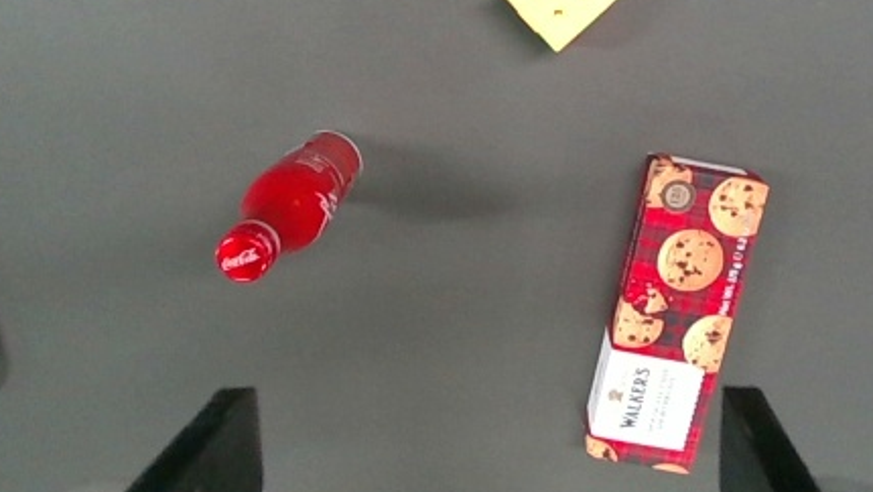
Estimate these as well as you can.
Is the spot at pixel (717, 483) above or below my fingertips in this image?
Below
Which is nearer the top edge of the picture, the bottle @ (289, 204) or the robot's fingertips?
The bottle @ (289, 204)
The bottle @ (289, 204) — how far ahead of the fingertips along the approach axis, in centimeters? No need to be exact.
Approximately 30 centimetres
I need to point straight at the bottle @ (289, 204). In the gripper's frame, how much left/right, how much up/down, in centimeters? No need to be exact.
Left 13 centimetres, down 3 centimetres
